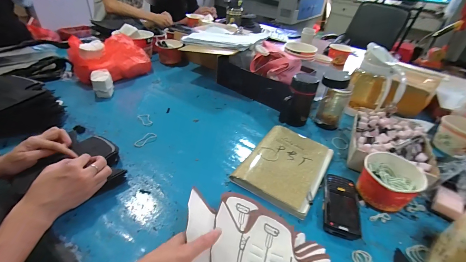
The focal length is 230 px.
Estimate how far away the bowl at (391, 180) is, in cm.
51.3
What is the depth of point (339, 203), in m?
0.471
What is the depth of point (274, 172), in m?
0.556
